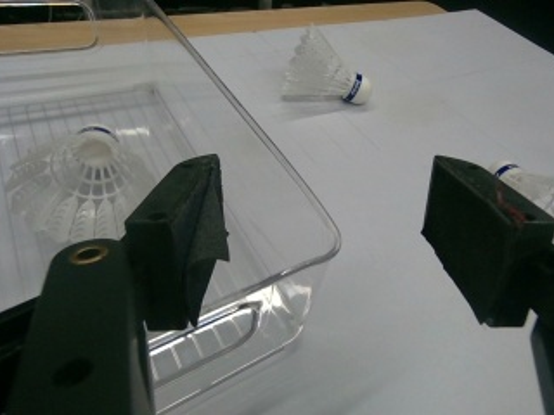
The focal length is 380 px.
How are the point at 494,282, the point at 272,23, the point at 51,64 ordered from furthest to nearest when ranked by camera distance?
the point at 272,23 > the point at 51,64 > the point at 494,282

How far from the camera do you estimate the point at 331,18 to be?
0.519 m

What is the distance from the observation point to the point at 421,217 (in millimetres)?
260

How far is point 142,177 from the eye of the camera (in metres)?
0.253

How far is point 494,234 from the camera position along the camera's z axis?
7.7 cm

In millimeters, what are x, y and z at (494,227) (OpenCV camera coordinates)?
(47, 4, 77)

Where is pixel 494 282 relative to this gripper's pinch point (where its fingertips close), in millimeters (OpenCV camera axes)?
(34, 21, -29)

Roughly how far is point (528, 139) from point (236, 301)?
0.360 m

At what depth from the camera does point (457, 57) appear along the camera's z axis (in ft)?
1.499

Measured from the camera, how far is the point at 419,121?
1.129ft

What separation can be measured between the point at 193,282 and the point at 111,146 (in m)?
0.178

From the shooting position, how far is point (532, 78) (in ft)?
1.462

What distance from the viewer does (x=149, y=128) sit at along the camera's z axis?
0.288 metres

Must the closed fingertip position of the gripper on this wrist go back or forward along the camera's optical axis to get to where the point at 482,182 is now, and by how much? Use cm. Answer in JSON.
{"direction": "back", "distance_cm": 1.9}

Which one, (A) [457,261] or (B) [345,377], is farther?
(B) [345,377]

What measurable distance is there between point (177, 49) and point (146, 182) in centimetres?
8.6

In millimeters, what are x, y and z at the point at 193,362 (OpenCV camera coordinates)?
(-38, 71, 176)

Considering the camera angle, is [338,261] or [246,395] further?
[338,261]

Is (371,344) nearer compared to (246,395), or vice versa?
(246,395)

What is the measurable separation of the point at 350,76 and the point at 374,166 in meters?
0.095

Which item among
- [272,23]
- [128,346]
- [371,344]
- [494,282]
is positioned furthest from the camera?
[272,23]

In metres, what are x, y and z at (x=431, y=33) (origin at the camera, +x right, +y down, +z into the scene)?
(0.214, -0.240, 0.501)

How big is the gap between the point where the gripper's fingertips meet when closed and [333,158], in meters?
0.189

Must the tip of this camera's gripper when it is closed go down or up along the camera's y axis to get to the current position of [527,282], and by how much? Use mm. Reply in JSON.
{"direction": "down", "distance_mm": 21}

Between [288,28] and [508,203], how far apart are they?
424 millimetres

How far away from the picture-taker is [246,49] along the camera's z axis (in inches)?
15.60

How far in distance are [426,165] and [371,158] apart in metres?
0.048
